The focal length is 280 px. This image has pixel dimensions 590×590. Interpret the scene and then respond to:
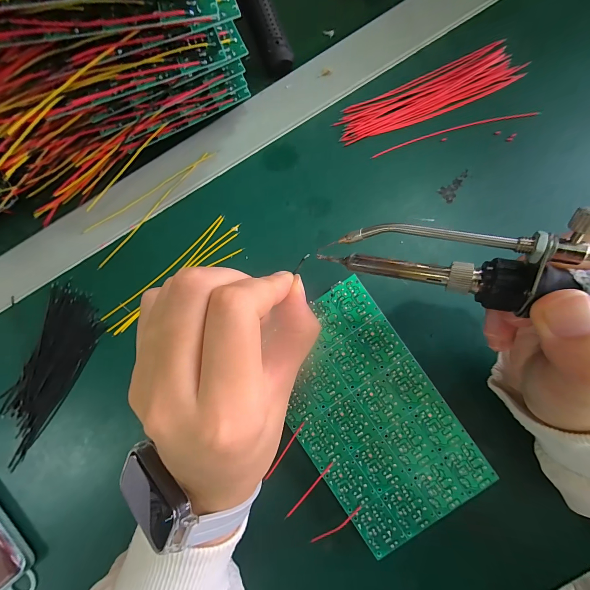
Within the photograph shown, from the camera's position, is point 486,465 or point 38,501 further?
point 38,501

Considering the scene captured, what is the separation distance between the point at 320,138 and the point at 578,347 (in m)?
0.209

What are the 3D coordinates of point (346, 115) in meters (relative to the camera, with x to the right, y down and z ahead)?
(0.041, -0.141, 0.223)

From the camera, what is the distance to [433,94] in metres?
0.217

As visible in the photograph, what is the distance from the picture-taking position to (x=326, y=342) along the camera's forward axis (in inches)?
8.04

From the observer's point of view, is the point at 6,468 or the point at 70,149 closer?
the point at 70,149

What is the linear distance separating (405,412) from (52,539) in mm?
302

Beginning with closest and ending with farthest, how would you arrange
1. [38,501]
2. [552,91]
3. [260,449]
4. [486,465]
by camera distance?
[260,449] → [486,465] → [552,91] → [38,501]

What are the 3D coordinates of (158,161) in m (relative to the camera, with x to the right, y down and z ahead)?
(-0.111, -0.108, 0.235)

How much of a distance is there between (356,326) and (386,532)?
0.476 feet

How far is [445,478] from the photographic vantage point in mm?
192

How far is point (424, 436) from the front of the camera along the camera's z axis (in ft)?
0.640

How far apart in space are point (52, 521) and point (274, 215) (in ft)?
1.016

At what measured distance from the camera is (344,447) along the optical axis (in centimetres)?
20.0

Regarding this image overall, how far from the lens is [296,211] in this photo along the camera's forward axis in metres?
0.224

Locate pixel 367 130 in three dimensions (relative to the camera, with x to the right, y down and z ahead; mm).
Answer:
(57, -127, 219)

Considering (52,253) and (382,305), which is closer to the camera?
(382,305)

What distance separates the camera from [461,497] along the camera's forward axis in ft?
0.623

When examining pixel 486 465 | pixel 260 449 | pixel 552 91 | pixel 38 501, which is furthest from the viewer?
pixel 38 501

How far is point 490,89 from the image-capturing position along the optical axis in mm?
212

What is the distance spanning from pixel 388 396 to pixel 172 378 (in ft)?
0.519

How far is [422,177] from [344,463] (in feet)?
0.735

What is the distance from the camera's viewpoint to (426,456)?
0.635ft
